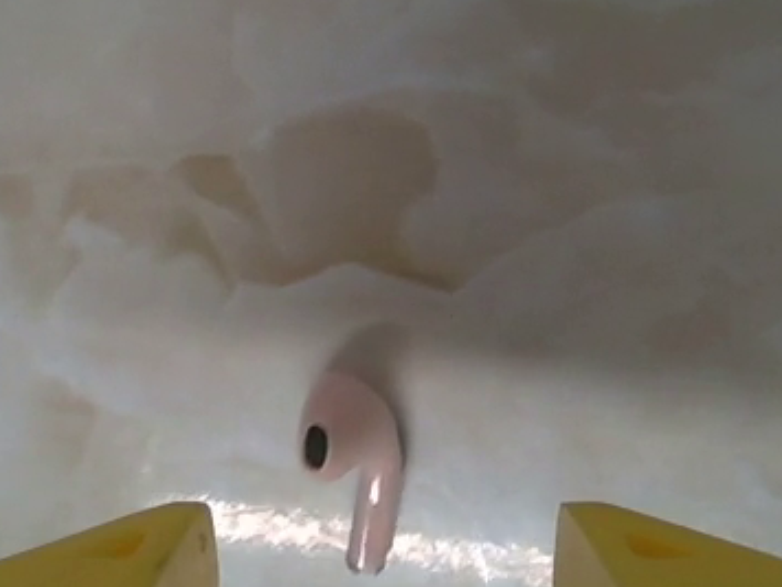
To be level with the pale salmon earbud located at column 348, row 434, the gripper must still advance 3 cm.
